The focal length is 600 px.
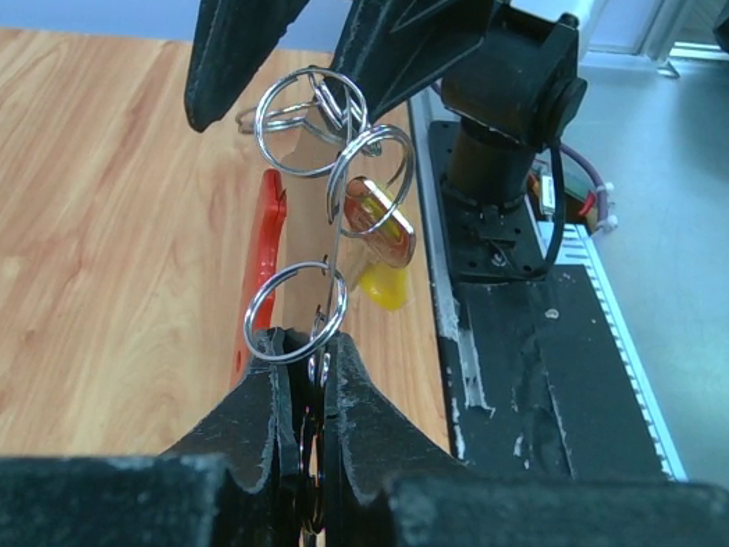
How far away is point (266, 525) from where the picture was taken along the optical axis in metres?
0.046

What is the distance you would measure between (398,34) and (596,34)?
0.645m

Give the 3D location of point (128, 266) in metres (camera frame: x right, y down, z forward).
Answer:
(-0.167, -0.005, 0.412)

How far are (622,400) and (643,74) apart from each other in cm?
47.2

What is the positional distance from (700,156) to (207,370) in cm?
50.4

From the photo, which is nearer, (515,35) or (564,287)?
(515,35)

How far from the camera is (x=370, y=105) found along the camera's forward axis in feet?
0.533

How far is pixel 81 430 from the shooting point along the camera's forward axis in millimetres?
324

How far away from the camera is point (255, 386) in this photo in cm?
10.5

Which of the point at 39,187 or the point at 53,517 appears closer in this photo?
the point at 53,517

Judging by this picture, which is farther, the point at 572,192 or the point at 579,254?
the point at 572,192

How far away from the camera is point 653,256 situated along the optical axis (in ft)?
1.591

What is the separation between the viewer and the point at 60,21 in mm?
688

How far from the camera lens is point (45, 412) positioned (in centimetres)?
32.8

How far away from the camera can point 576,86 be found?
0.400 m

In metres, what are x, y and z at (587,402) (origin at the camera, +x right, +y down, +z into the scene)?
(0.135, 0.079, 0.378)
